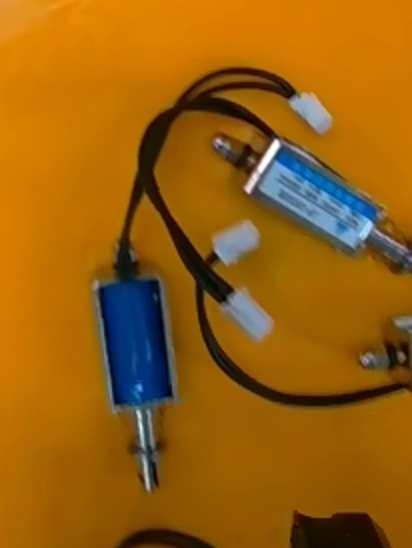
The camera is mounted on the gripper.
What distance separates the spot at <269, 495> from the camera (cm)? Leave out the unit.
20.2
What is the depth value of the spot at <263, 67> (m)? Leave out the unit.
0.176
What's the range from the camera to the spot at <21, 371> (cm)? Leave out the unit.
18.3
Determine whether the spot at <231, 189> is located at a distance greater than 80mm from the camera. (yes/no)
yes
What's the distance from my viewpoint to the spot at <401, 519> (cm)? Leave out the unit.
21.1
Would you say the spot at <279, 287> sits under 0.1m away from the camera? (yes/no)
no
